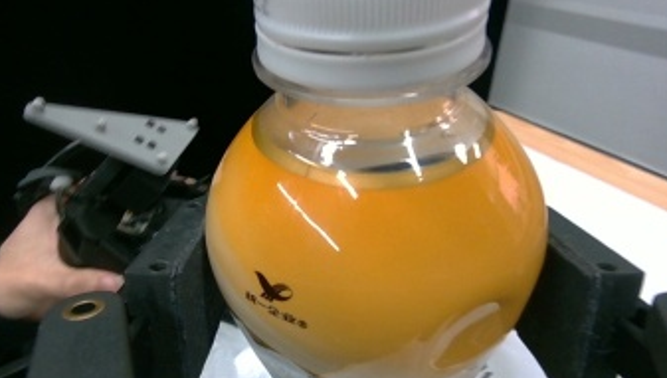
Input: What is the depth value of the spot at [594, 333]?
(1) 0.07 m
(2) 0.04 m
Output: (1)
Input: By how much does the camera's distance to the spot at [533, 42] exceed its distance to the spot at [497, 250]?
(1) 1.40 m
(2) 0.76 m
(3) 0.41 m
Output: (1)
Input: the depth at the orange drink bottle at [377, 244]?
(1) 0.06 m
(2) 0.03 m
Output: (1)
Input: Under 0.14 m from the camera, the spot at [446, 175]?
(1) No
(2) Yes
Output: (2)
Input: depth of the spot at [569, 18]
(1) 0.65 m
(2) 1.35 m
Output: (2)
